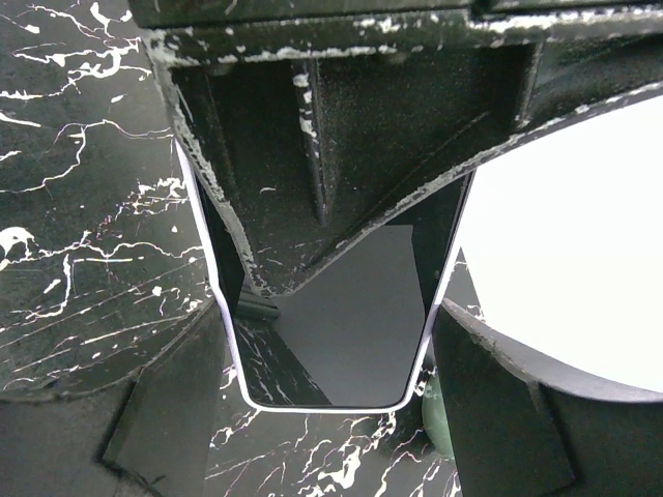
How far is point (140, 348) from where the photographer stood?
97 millimetres

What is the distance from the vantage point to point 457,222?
0.111 m

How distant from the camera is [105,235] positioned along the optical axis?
10.84 inches

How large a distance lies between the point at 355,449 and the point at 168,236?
0.281 meters

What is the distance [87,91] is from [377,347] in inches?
10.64

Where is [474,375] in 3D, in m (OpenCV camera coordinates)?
(0.035, 0.031, 0.101)

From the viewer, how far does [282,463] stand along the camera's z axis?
0.350 meters

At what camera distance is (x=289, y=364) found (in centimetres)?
16.1

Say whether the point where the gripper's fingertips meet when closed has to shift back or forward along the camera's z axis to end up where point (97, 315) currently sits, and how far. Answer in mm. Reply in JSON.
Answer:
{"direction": "forward", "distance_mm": 117}

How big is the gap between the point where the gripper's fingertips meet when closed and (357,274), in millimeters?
26

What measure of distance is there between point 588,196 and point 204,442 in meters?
0.534

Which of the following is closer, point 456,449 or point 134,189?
point 456,449

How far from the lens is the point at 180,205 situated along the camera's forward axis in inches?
12.45

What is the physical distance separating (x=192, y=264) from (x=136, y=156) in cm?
8.9

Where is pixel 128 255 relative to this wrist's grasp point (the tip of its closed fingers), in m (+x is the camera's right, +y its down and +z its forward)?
(-0.144, -0.018, 0.135)

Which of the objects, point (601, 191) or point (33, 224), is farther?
point (601, 191)

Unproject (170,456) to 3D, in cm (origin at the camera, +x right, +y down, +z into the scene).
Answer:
(-3.8, 4.7, 9.3)

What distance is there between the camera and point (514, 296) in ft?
2.014

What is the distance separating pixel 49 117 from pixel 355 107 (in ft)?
0.895

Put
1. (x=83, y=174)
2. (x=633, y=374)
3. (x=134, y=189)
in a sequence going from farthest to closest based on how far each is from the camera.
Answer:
(x=633, y=374) > (x=134, y=189) > (x=83, y=174)

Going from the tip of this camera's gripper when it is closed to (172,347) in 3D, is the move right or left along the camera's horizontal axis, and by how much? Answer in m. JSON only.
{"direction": "left", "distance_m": 0.037}

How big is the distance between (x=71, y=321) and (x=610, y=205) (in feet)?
1.846

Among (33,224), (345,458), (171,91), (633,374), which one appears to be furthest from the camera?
(633,374)

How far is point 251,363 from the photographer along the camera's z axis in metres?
0.160

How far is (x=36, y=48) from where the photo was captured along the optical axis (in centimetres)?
26.1

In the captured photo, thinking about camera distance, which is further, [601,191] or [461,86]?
[601,191]

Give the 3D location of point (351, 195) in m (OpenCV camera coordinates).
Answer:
(0.004, -0.013, 0.092)
